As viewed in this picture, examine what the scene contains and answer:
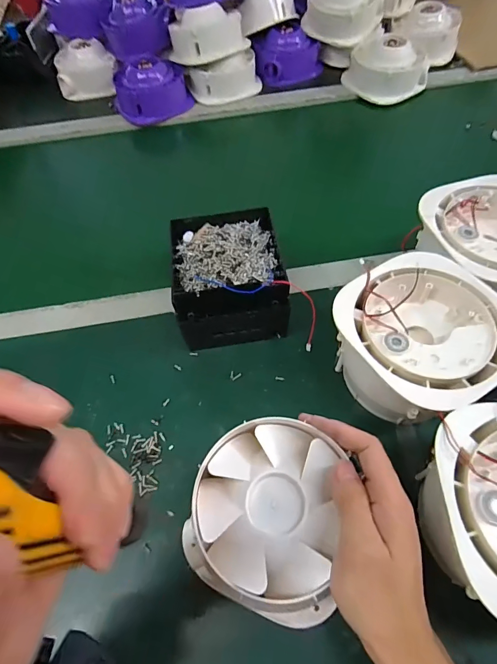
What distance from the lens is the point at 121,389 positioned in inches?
15.91

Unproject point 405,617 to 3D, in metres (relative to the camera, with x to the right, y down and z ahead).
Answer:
(0.085, 0.153, 0.203)

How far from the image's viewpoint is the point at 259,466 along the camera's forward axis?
28.1cm

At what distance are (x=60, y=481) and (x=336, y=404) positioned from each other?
0.989 feet

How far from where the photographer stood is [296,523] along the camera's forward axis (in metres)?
0.26

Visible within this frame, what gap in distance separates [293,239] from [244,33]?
61.2 cm

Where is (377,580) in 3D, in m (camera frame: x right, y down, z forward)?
(0.070, 0.135, 0.205)

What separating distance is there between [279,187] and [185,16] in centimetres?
56.8

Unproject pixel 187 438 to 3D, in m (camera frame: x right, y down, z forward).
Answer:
(-0.060, 0.104, 0.372)

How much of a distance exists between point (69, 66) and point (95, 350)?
2.105 feet

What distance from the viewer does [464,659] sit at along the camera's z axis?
27.7 cm

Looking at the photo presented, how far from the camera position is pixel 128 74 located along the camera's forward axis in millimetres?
679

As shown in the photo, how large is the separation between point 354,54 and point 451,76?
21.6cm

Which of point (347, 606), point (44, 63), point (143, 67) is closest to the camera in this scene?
point (347, 606)

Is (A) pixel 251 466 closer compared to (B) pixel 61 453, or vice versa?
(B) pixel 61 453

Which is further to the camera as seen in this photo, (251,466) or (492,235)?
(492,235)

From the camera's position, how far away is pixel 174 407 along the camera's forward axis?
39.0cm

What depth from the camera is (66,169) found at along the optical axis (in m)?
0.81

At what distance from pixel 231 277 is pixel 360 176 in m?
0.88

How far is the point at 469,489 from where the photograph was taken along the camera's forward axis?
0.25m

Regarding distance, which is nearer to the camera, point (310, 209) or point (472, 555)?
point (472, 555)

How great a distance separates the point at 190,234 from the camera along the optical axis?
17.43 inches

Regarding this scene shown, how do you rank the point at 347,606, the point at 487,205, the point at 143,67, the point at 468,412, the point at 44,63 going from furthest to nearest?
1. the point at 44,63
2. the point at 143,67
3. the point at 487,205
4. the point at 468,412
5. the point at 347,606
